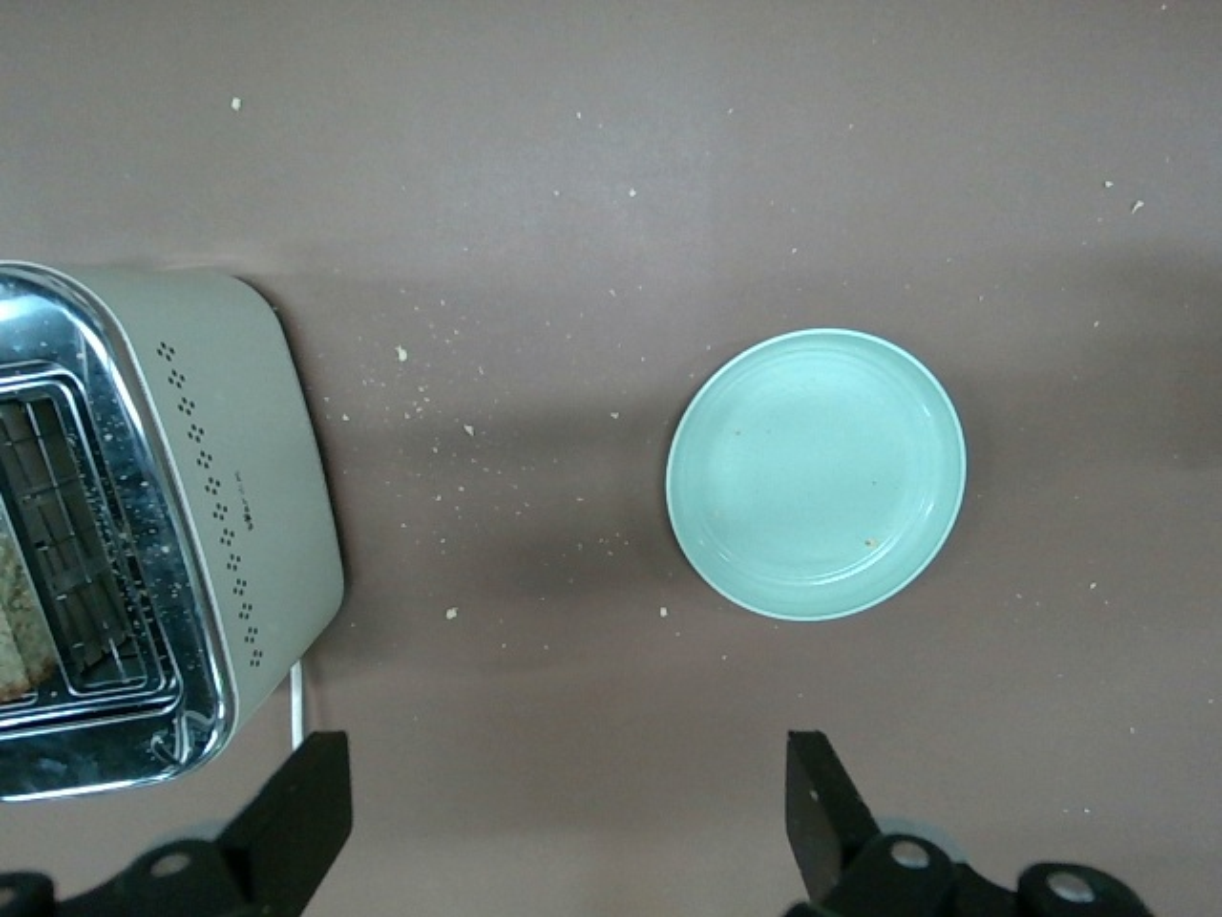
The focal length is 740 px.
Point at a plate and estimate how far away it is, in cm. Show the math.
Pixel: (816, 469)
Endpoints: (667, 474), (965, 474)
Size in the image = 965 - 667 = 298 px
True size ≈ 19.9 cm
Distance = focal length · true size / size in the image = 740 · 19.9 / 298 = 49.4 cm
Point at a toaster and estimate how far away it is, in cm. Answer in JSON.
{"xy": [172, 574], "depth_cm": 32.7}
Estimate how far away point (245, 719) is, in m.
0.37
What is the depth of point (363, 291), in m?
0.47
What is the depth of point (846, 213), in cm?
47.0
